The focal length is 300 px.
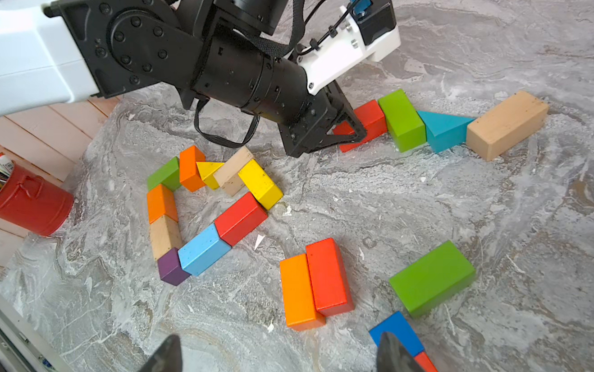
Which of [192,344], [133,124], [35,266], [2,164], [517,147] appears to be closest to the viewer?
[517,147]

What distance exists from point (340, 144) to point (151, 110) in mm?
477

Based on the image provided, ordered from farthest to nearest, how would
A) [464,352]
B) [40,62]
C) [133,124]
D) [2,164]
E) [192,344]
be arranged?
[133,124]
[2,164]
[192,344]
[464,352]
[40,62]

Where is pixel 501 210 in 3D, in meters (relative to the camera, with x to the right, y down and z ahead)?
(0.184, 0.020, 0.284)

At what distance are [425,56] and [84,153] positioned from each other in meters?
0.721

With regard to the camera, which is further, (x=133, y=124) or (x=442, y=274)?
(x=133, y=124)

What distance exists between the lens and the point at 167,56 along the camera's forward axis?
0.689 feet

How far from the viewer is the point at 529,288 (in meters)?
0.251

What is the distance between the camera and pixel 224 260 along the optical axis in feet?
1.234

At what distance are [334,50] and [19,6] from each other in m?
0.227

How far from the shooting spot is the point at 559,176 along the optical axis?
0.913ft

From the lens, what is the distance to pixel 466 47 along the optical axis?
38.6cm

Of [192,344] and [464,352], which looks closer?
[464,352]

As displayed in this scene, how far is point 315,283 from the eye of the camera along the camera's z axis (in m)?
0.288

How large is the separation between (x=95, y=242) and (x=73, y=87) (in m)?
0.383

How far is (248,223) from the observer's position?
367 millimetres

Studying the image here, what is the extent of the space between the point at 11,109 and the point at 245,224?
234mm

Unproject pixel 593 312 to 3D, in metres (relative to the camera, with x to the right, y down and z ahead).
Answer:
(0.212, 0.084, 0.231)

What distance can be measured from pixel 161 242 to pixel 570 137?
1.498ft

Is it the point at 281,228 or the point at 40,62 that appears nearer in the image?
the point at 40,62

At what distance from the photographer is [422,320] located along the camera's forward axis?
269 millimetres

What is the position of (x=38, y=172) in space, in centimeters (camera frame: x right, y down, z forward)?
(-57.8, -2.8, 64.3)

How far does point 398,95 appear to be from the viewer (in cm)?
35.3
